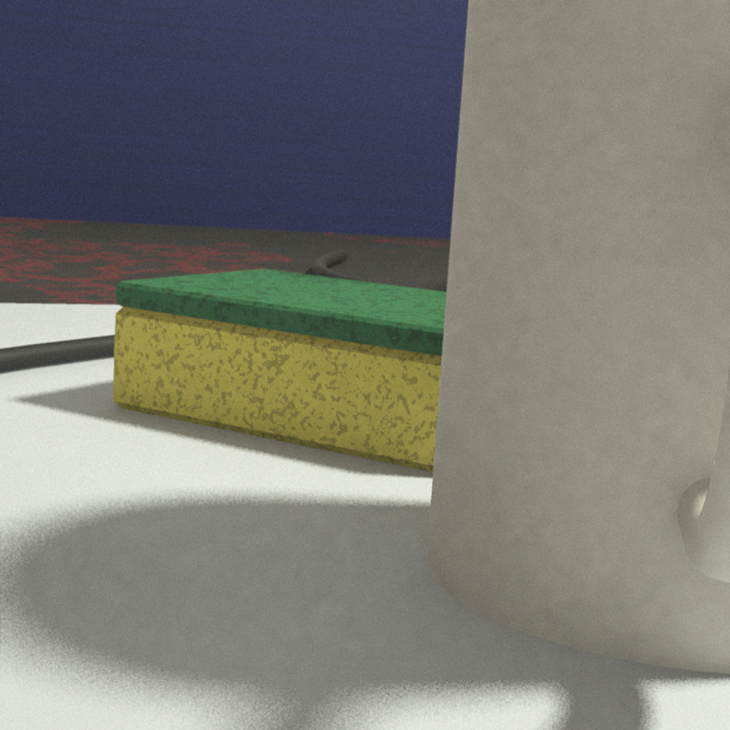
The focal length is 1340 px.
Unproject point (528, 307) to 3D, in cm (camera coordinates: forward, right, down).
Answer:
(19.3, 2.4, -0.8)

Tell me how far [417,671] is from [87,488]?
10.2cm

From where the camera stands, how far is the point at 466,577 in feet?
0.68

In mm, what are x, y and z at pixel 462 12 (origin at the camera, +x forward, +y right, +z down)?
(994, 73, -263)

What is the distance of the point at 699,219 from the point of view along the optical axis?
17.9 centimetres

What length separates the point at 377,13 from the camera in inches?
38.57

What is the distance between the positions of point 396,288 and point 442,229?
67.3cm

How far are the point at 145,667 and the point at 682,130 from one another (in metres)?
0.10

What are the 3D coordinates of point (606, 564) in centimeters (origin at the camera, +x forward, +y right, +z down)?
(19.0, 3.4, 2.8)

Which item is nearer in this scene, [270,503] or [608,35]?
[608,35]

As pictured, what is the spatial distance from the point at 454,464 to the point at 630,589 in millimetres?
36

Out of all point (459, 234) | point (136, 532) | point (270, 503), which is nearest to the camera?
point (459, 234)

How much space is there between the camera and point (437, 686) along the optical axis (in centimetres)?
17.7

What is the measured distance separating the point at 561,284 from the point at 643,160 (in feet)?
0.07

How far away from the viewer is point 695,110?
6.96 inches

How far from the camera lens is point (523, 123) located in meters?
0.19

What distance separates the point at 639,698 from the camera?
0.18 metres

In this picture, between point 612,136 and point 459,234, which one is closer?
point 612,136

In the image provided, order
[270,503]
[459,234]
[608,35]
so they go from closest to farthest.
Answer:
[608,35] < [459,234] < [270,503]

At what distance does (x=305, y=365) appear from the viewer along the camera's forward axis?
11.92 inches

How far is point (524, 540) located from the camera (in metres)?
0.20

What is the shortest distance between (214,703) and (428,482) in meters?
0.12

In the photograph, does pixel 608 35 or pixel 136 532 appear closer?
pixel 608 35
